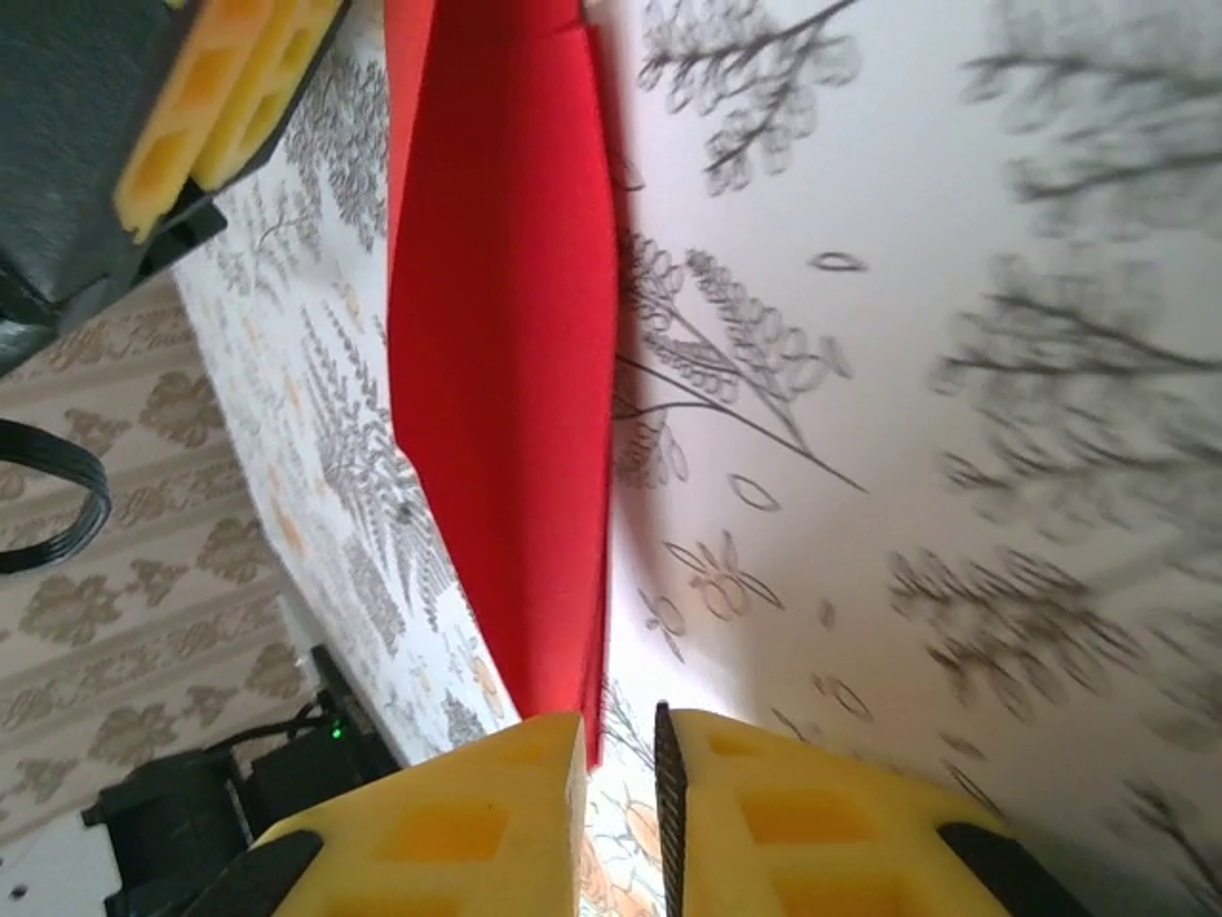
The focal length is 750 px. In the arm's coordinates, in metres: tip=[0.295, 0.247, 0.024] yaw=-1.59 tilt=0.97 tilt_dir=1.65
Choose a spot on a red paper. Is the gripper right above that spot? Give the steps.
Red paper: at (503, 214)
Spot straight below the gripper: (712, 690)
Error right in the picture ≈ -0.031 m
Error up in the picture ≈ 0.058 m
Picture right, in the arm's axes = (cos(yaw), sin(yaw)) = (cos(-1.59), sin(-1.59)) = (-0.019, -1.000)
Picture up, in the arm's axes = (-sin(yaw), cos(yaw)) = (1.000, -0.019)
Move = error right · picture right + error up · picture up = -0.031 · (-0.019, -1.000) + 0.058 · (1.000, -0.019) = (0.059, 0.030) m
Target = tip + move = (0.295, 0.247) + (0.059, 0.030) = (0.354, 0.277) m
Distance to move = √(0.059² + 0.030²) = 0.066 m
Lined up (within 0.02 m)? 0.066 ≥ 0.02, so no
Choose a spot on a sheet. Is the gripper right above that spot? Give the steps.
Sheet: at (919, 425)
Spot straight below the gripper: (712, 690)
Error right in the picture ≈ 0.023 m
Error up in the picture ≈ 0.049 m
Picture right, in the arm's axes = (cos(yaw), sin(yaw)) = (cos(-1.59), sin(-1.59)) = (-0.019, -1.000)
Picture up, in the arm's axes = (-sin(yaw), cos(yaw)) = (1.000, -0.019)
Move = error right · picture right + error up · picture up = 0.023 · (-0.019, -1.000) + 0.049 · (1.000, -0.019) = (0.049, -0.024) m
Target = tip + move = (0.295, 0.247) + (0.049, -0.024) = (0.344, 0.223) m
Distance to move = √(0.049² + (-0.024)²) = 0.055 m
Lined up (within 0.02 m)? 0.055 ≥ 0.02, so no
